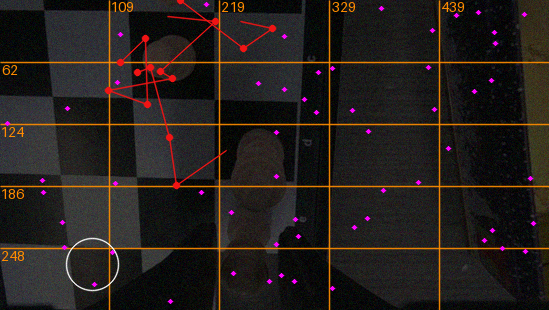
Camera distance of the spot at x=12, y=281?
188 mm
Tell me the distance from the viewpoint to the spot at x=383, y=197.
198 mm
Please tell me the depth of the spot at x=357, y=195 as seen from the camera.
197 mm
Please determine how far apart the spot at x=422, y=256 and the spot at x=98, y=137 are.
151 mm
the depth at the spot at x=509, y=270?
162 mm
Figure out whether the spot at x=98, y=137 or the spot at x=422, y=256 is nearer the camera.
the spot at x=98, y=137
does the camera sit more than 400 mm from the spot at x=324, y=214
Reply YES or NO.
NO
